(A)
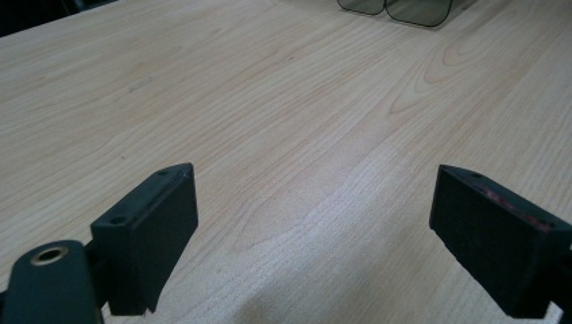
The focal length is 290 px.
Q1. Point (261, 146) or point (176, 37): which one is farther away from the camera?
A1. point (176, 37)

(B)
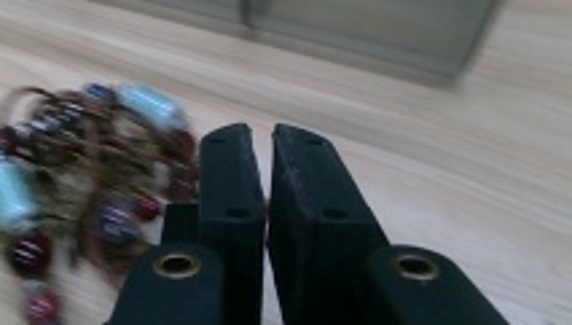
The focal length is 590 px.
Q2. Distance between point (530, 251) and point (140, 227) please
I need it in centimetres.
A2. about 8.8 cm

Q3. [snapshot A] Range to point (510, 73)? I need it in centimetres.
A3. about 20.8 cm

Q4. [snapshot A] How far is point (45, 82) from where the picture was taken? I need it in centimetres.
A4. about 26.6 cm

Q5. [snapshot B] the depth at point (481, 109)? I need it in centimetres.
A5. about 16.6 cm

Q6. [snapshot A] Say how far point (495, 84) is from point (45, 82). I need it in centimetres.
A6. about 37.2 cm

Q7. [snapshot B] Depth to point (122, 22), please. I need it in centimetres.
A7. about 17.7 cm

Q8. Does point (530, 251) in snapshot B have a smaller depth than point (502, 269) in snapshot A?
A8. nope

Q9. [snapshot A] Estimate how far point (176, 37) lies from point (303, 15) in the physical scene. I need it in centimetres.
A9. about 14.1 cm

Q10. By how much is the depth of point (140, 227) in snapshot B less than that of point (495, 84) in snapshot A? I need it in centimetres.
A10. 7.8 cm

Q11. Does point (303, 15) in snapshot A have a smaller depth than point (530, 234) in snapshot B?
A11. nope

